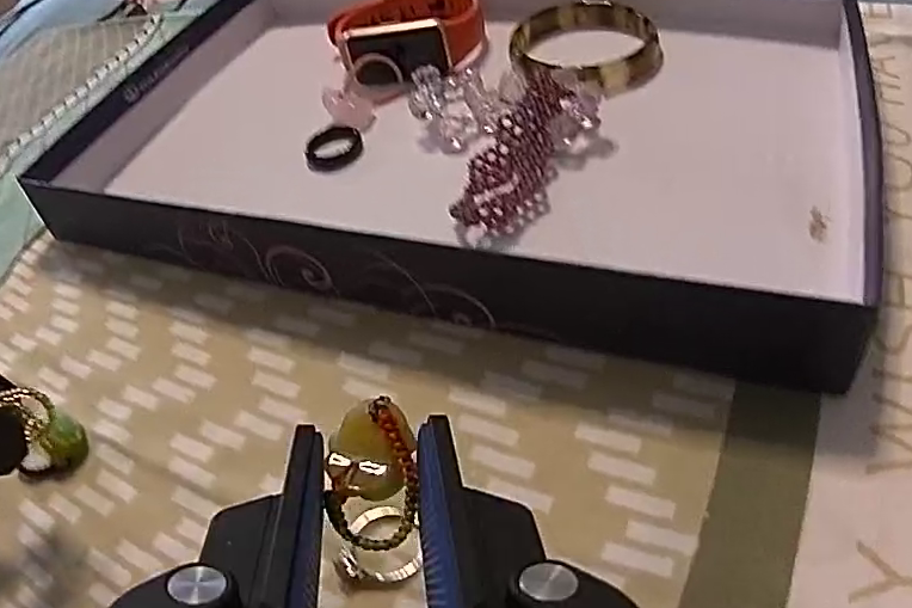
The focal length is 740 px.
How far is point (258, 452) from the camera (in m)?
0.19
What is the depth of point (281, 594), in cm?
8.0
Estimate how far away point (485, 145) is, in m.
0.26
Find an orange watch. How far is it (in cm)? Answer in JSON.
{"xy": [436, 24], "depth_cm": 28.1}
